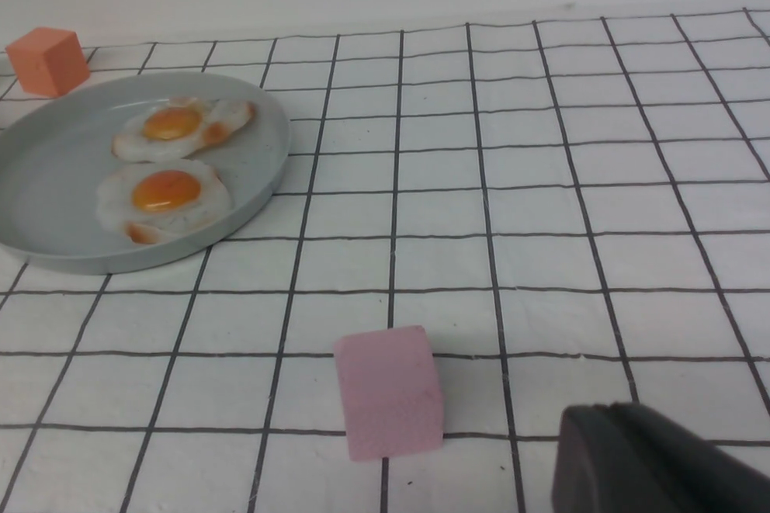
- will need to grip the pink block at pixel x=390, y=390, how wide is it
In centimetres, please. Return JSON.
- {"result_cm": 3.5}
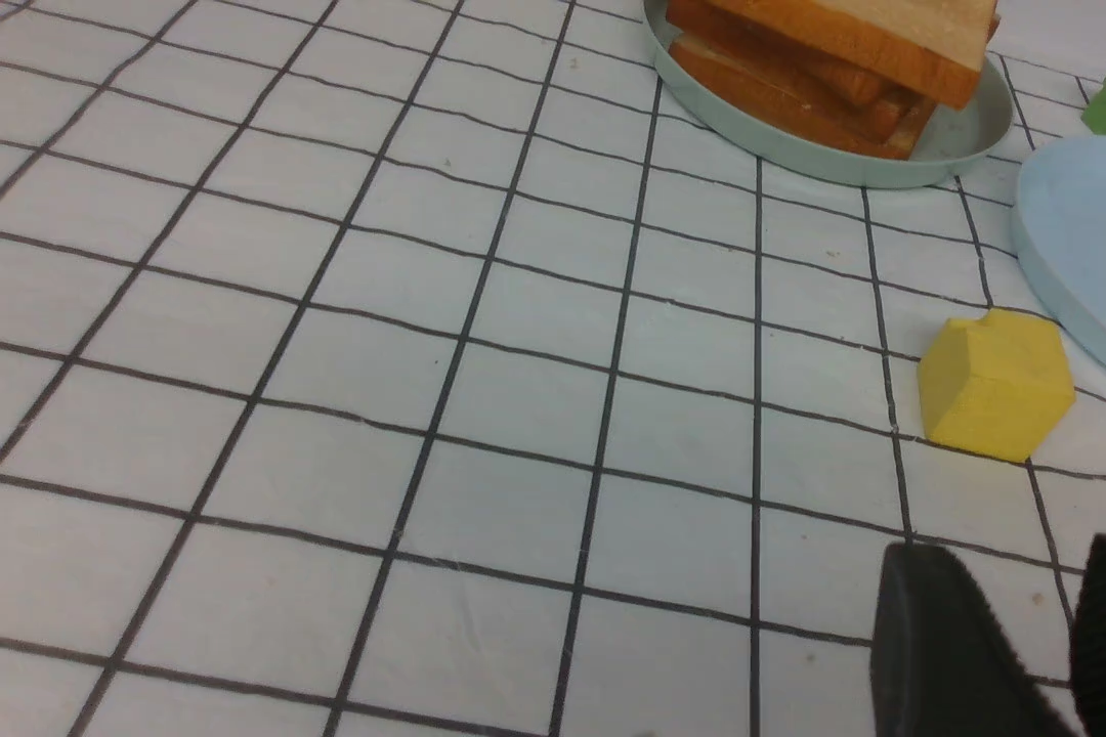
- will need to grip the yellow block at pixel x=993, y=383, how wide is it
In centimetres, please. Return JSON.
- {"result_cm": 5.4}
